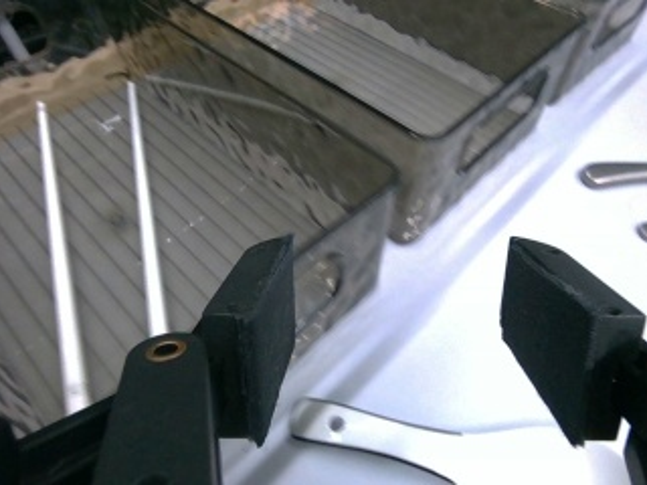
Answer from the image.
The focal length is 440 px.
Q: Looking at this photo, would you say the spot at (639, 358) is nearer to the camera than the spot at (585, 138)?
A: Yes.
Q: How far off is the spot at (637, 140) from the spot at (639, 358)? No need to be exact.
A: Approx. 289 mm.
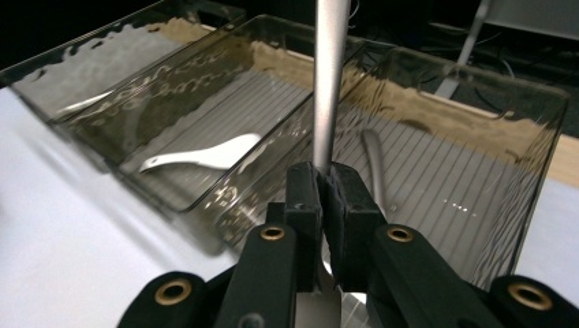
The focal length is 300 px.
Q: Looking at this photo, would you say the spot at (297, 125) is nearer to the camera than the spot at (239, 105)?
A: Yes.
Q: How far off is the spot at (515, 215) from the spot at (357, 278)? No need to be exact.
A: Approx. 192 mm.
